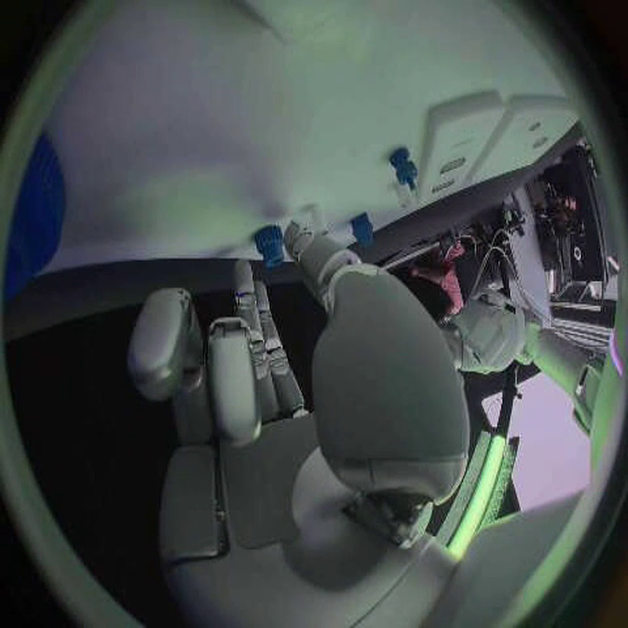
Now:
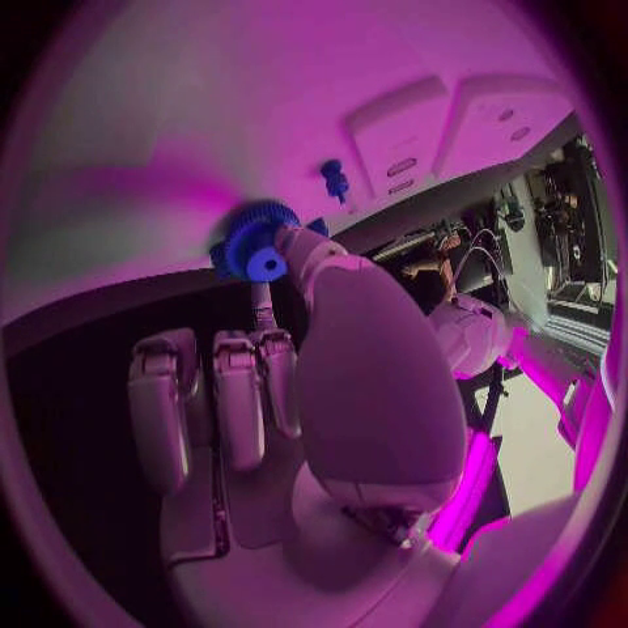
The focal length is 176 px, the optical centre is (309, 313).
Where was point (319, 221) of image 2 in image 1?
[365, 216]
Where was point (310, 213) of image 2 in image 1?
[359, 207]
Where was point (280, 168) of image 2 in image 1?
[364, 145]
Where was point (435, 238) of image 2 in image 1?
[439, 248]
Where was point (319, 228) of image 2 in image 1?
[365, 222]
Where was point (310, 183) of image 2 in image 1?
[377, 170]
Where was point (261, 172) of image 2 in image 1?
[348, 143]
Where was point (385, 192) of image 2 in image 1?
[429, 191]
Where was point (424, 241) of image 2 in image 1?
[429, 251]
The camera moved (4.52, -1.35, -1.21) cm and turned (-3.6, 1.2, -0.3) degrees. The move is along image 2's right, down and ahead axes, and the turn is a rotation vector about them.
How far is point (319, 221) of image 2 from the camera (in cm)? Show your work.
Match in image 1: (365, 216)
Lens distortion: too large to triangulate
Estimated depth: about 17.5 cm
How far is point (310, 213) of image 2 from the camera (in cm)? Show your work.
Match in image 1: (359, 207)
Lens distortion: too large to triangulate
Estimated depth: about 15.7 cm
